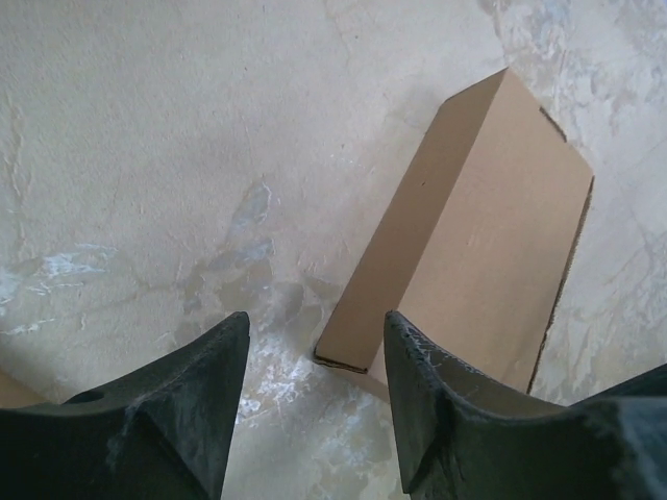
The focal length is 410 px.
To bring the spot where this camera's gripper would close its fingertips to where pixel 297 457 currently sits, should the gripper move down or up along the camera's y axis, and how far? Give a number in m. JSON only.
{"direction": "down", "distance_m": 0.075}

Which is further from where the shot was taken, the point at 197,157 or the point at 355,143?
the point at 355,143

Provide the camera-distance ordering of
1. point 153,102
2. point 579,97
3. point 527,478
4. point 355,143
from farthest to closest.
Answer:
point 579,97 > point 355,143 > point 153,102 > point 527,478

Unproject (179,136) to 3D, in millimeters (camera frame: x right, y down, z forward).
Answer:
(-72, -53, 182)

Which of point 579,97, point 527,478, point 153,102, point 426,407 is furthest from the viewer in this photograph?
point 579,97

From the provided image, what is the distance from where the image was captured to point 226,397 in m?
0.10

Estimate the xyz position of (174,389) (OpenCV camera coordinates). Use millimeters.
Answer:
(-32, 26, 77)

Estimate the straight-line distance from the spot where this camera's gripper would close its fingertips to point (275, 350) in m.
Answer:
0.06

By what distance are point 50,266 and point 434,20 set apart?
0.26 metres

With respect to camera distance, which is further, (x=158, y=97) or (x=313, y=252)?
(x=313, y=252)

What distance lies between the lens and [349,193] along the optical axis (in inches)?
8.82

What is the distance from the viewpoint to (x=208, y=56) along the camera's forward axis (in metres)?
0.19

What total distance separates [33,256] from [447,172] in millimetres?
184

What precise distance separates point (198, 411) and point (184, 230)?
11.3cm

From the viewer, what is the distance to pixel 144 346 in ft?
0.55

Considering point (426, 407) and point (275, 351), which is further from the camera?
point (275, 351)

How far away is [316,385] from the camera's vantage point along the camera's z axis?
0.20 m

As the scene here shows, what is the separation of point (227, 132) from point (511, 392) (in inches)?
6.59

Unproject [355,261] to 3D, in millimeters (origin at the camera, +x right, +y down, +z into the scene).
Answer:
(9, 5, 222)

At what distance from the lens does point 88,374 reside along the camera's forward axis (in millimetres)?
158

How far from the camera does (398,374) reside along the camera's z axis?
0.342 ft

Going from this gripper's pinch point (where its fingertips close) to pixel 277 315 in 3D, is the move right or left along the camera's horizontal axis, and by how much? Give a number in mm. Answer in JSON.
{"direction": "left", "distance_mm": 22}

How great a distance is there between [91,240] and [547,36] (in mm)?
363

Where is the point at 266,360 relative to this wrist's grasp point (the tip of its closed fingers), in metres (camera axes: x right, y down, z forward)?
(-0.026, 0.026, 0.045)

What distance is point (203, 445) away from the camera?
3.43 inches

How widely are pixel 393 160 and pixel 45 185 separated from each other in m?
0.17

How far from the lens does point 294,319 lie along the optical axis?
0.664ft
